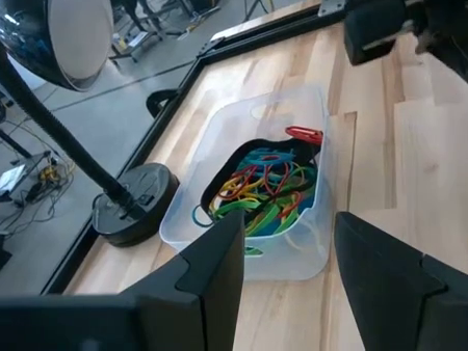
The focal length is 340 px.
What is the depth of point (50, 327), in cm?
3.5
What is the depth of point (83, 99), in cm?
417.4
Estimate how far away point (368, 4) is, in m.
0.23
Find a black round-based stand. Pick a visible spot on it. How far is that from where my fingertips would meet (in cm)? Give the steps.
Where the fingertips would meet: pixel (290, 226), depth ~ 11.0 cm
Black round-based stand: pixel (149, 181), depth ~ 46.6 cm
Forward = object depth - fingertip depth = 46.6 - 11.0 = 35.6 cm
Right of the fingertips ~ -16.3 cm
Down from the fingertips ~ 0.0 cm
Total distance = sqrt(forward**2 + right**2 + down**2) = sqrt(35.6**2 + (-16.3)**2 + 0.0**2) = 39.2 cm
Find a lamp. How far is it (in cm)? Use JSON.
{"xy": [39, 17], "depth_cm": 26.0}
